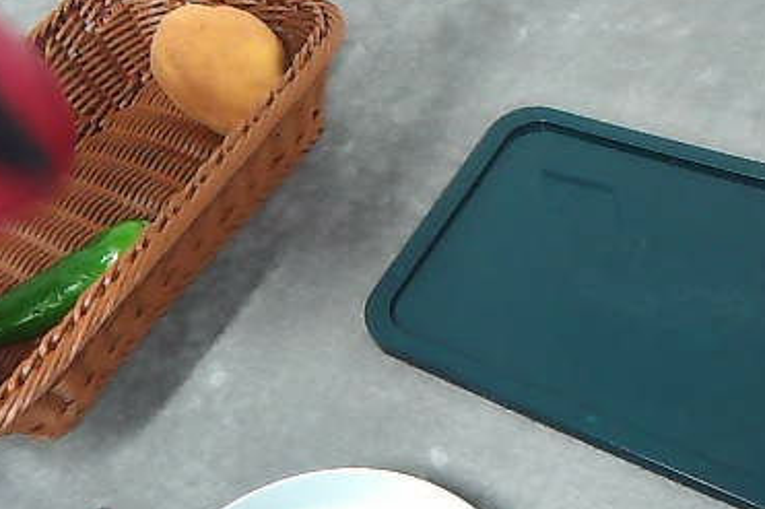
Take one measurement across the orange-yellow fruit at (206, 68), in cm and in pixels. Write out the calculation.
Real size: about 6.4 cm
Edges: (173, 102), (257, 17)
Size in the image = sqrt((257 - 173)^2 + (102 - 17)^2) = 120 px
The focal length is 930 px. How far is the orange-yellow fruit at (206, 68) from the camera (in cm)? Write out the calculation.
Distance = focal length * real size / size in the image = 930 * 6.4 / 120 = 49.6 cm
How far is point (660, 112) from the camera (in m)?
0.482
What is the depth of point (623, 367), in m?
0.400
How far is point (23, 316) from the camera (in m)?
0.457
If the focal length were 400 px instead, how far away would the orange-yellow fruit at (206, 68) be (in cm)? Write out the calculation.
Distance = focal length * real size / size in the image = 400 * 6.4 / 120 = 21.3 cm
